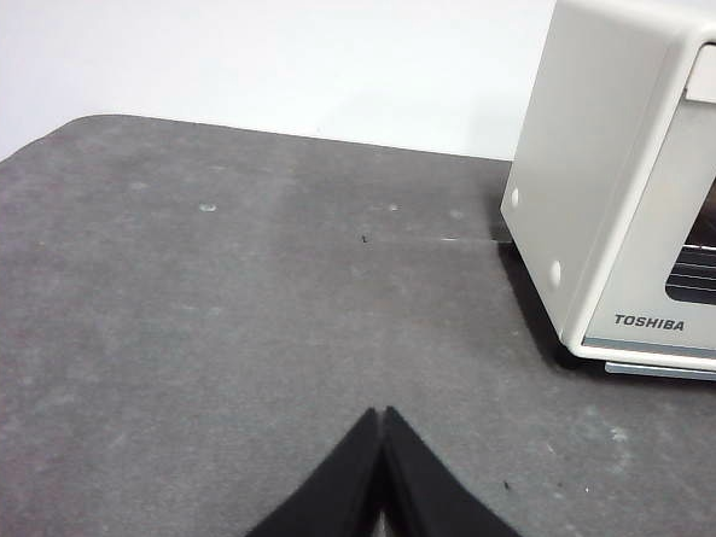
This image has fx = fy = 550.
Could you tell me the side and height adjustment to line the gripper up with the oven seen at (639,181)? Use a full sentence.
The alignment correction needed for the oven seen at (639,181) in the end effector's frame is 4.9 in right and 1.0 in up.
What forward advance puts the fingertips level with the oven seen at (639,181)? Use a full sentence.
The remaining forward travel before the fingers are even with the oven seen at (639,181) is 6.5 in.
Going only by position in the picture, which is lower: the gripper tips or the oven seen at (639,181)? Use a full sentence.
In the picture, the gripper tips appear lower than the oven seen at (639,181).
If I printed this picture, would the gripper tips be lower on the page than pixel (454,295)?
Yes.
